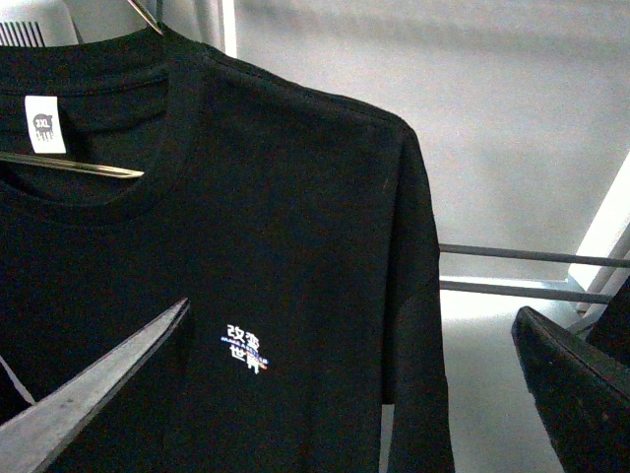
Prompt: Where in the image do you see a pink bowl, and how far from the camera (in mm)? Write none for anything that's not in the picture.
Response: none

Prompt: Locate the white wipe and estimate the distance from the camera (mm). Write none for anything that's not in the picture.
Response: none

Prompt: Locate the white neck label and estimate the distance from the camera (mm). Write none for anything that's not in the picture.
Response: (44, 122), 242 millimeters

